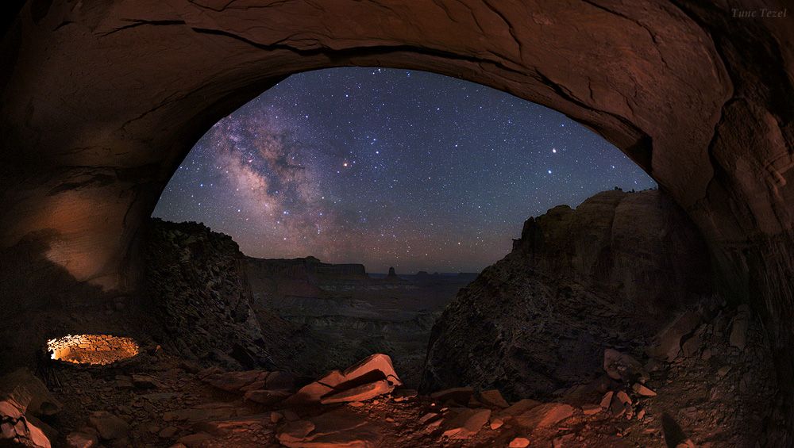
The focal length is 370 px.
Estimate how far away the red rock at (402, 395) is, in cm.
445.9
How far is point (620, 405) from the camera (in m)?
3.678
